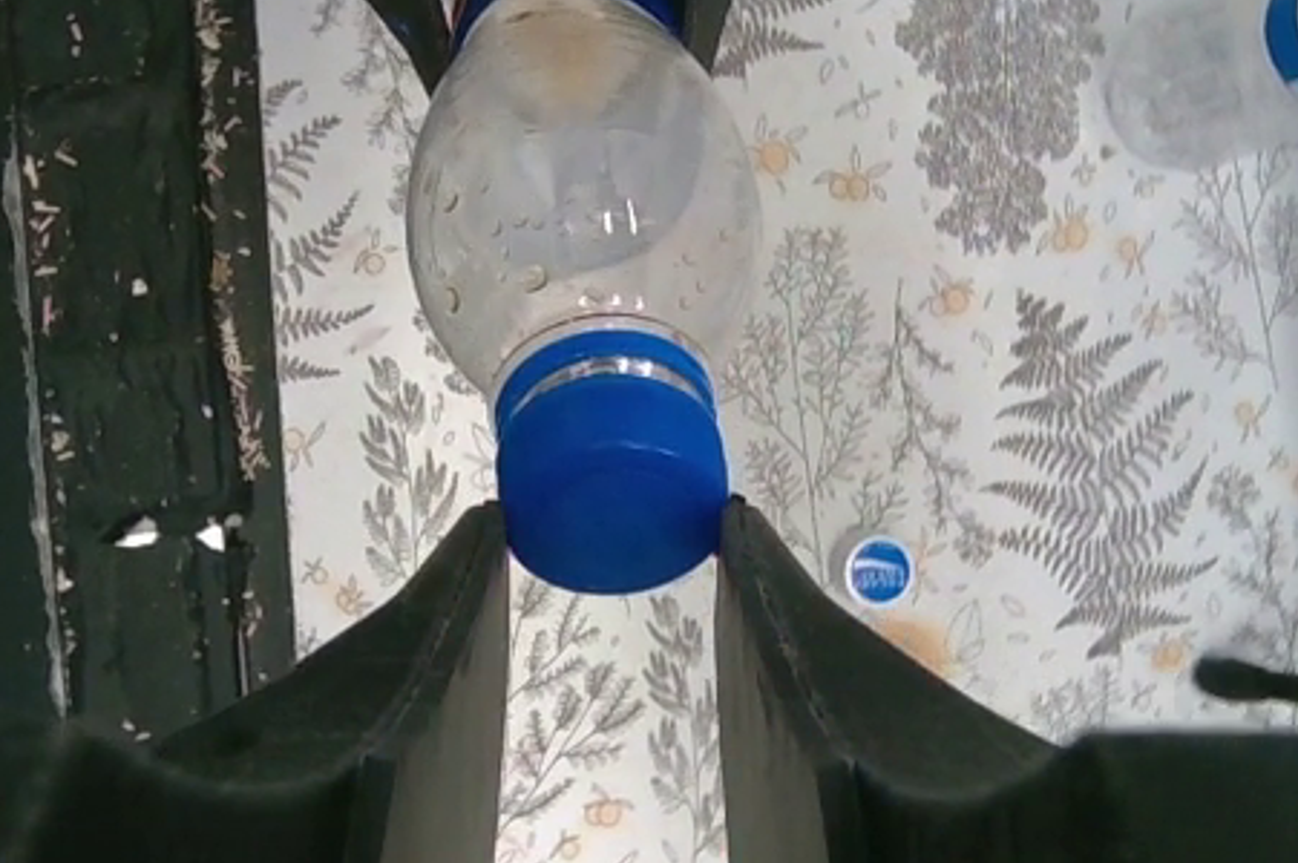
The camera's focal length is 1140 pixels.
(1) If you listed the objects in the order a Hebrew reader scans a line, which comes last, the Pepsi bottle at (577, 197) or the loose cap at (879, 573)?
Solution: the Pepsi bottle
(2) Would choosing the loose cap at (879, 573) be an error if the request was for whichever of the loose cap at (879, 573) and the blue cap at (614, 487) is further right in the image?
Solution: no
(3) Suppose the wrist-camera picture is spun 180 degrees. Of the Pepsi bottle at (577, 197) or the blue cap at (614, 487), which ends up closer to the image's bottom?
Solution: the Pepsi bottle
